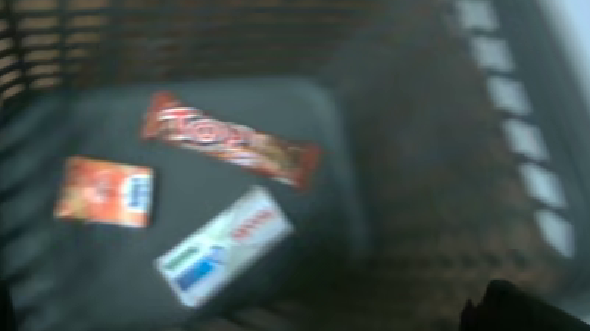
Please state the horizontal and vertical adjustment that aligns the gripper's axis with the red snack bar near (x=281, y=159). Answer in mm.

right by 38 / down by 166

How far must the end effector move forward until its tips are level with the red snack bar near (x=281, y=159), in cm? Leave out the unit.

36

